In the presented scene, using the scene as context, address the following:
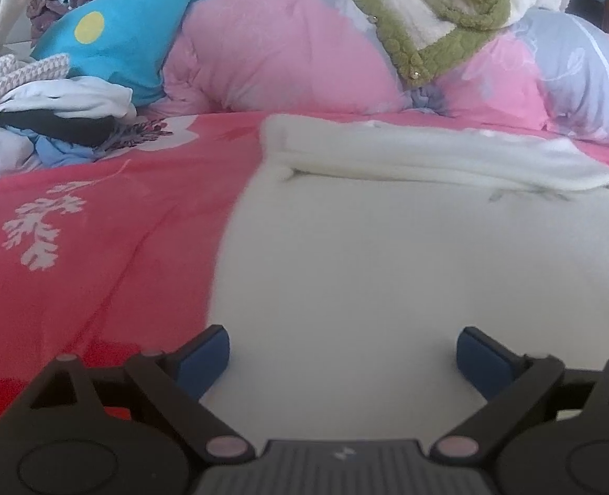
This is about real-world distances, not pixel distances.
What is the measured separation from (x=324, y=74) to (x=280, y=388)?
1.818 feet

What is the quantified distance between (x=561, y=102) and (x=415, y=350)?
71.1cm

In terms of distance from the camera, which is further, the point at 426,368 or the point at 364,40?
the point at 364,40

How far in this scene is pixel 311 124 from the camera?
0.436 metres

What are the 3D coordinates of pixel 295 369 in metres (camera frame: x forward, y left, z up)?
(0.145, 0.004, -0.047)

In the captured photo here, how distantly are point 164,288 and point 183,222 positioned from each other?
77 millimetres

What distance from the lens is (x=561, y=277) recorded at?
196 millimetres

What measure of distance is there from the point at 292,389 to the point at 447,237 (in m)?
0.152

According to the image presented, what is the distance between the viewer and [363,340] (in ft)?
0.519

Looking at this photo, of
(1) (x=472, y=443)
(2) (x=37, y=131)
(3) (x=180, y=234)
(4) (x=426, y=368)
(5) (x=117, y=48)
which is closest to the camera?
(1) (x=472, y=443)

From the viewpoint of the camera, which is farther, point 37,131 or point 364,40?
point 364,40

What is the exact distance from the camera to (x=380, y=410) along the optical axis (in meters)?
0.126

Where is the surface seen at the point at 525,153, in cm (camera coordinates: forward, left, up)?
(41.2, -26.7, 11.5)

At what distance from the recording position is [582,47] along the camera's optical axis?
0.526 meters

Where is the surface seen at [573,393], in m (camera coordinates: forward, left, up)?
(0.075, -0.065, -0.037)

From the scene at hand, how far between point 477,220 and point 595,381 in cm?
20.7

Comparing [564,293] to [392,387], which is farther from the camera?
[564,293]

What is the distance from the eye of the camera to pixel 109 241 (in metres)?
0.237

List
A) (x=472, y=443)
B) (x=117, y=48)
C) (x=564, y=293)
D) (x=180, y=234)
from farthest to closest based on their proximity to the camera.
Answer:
1. (x=117, y=48)
2. (x=180, y=234)
3. (x=564, y=293)
4. (x=472, y=443)

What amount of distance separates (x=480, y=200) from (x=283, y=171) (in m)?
0.169

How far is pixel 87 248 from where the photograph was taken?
23.0 cm

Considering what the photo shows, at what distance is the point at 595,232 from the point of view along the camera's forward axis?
0.251 meters

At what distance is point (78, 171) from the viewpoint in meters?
0.369
